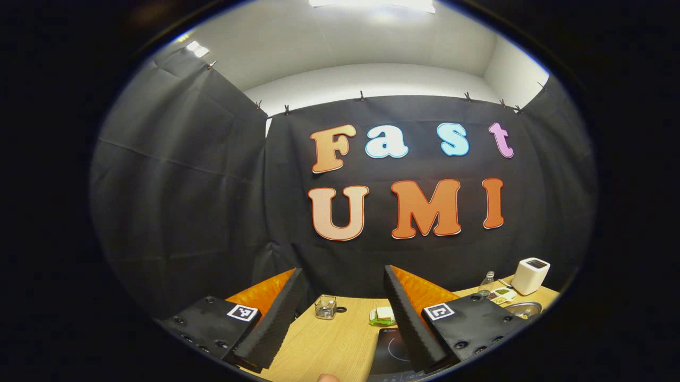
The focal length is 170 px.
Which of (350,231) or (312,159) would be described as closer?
(350,231)

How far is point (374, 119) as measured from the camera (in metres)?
0.946

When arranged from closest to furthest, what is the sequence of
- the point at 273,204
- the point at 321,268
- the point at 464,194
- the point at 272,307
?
the point at 272,307 → the point at 464,194 → the point at 321,268 → the point at 273,204

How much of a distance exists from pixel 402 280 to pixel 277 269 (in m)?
1.001

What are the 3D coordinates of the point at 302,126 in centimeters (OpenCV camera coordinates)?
(-26.8, -53.4, 109.9)

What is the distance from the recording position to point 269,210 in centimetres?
95.2

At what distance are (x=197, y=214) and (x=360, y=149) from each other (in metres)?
0.883

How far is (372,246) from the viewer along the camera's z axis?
0.792m

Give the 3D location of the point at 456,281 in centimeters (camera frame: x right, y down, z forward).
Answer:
(61.6, 53.4, 62.3)

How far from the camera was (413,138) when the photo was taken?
83.9cm

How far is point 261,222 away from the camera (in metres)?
0.895

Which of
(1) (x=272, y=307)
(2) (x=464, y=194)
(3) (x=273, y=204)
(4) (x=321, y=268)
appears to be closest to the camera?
(1) (x=272, y=307)

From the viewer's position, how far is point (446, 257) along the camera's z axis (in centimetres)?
67.2

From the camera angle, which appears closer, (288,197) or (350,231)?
(350,231)

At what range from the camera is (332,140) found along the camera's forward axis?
995 mm

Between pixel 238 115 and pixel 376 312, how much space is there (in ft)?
4.370

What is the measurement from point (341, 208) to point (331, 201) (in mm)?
69

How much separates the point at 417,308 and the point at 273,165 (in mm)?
1109

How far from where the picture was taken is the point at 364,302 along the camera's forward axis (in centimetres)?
63.8

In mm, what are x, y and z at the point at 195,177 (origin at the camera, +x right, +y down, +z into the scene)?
(-581, -70, 493)

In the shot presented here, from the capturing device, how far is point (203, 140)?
53.0cm

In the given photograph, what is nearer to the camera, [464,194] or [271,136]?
[464,194]

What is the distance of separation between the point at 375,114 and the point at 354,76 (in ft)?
3.391
